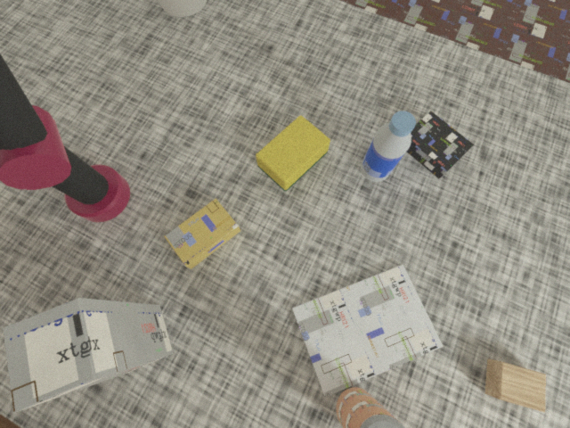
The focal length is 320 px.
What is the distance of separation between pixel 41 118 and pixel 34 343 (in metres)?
0.245

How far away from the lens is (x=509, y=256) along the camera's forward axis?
486mm

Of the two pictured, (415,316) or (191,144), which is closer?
(415,316)

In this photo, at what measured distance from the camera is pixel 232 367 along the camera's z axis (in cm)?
44.0

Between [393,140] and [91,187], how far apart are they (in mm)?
420

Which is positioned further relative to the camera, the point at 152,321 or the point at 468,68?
the point at 468,68

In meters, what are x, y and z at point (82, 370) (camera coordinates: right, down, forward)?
(-0.169, 0.130, 0.265)

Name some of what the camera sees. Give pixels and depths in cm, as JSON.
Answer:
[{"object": "bottle", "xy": [388, 146], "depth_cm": 42.9}, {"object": "block", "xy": [516, 384], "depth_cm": 40.3}, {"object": "box", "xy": [202, 234], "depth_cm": 46.8}, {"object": "sponge", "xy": [292, 152], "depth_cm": 49.7}]

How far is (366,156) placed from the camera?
0.494 m

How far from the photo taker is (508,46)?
1.708 metres

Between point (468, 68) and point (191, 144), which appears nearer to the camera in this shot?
point (191, 144)

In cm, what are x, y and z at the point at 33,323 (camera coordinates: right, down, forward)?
(-21.9, 9.5, 27.7)

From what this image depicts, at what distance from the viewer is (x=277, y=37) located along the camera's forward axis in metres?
0.619

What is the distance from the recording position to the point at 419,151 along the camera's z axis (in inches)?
20.26

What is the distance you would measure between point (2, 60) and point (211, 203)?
273mm

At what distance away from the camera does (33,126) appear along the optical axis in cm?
32.7

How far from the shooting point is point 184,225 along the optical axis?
47.3 centimetres

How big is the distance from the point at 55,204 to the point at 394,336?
560 millimetres
